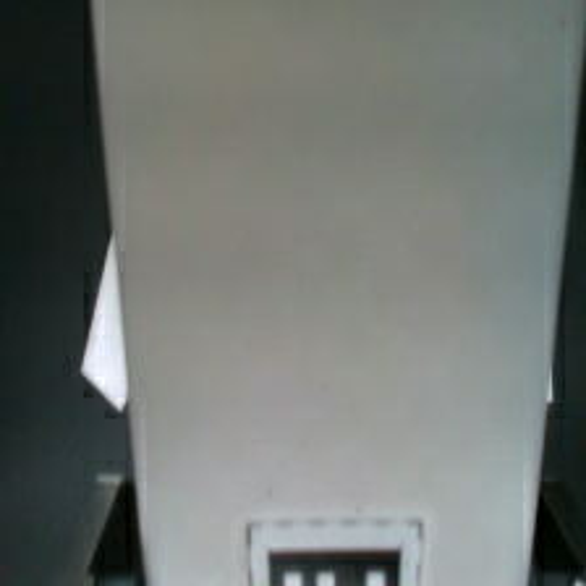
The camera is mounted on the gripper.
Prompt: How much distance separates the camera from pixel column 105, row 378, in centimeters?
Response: Close to 27.9 cm.

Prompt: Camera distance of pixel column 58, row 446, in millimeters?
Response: Close to 299 mm.

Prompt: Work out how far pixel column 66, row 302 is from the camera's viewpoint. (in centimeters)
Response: Looks like 27.0 cm.

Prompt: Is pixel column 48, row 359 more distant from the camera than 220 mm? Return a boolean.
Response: True

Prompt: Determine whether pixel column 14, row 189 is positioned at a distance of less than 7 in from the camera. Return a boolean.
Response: False

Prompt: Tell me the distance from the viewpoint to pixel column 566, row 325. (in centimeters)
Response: Depth: 22.7 cm.

